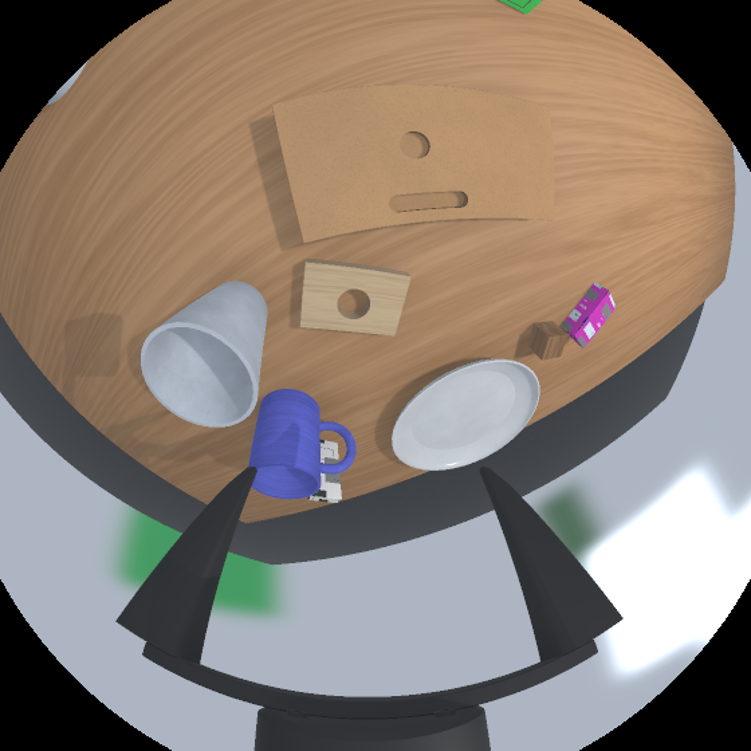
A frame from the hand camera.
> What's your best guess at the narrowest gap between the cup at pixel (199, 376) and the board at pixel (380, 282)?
2.8 cm
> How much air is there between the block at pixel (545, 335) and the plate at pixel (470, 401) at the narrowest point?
1.7 cm
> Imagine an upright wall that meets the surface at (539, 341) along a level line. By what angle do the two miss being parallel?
1 degree
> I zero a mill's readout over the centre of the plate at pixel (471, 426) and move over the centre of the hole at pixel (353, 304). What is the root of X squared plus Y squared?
22.0 cm
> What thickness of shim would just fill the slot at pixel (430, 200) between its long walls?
1.3 cm
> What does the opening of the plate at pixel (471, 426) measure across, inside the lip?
20.6 cm
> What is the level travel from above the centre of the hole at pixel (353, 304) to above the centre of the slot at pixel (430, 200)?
10.0 cm
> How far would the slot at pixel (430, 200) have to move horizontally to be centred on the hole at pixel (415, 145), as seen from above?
4.2 cm
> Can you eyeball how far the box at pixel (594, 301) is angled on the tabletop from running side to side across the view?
58 degrees
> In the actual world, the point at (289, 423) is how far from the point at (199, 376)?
9.3 cm
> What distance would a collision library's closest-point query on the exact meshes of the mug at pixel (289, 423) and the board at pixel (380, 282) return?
8.2 cm
